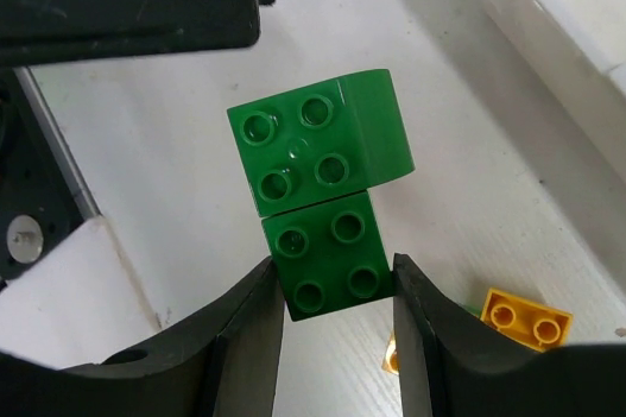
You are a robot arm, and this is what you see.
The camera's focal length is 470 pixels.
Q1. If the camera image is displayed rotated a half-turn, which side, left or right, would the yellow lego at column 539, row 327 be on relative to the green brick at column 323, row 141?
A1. left

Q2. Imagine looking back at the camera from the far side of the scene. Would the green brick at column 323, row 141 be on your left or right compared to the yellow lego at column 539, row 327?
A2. right

